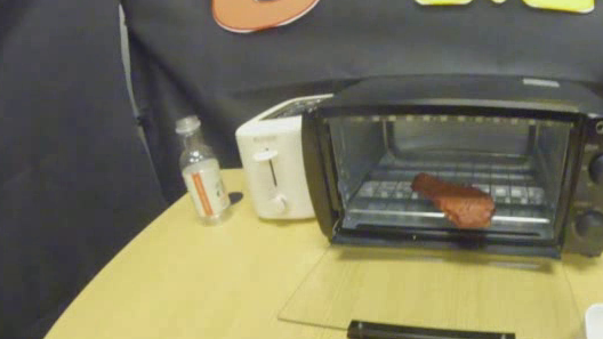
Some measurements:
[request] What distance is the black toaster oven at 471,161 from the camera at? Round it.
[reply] 53 cm
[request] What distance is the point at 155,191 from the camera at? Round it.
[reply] 87 cm
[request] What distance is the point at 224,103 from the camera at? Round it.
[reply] 84 cm
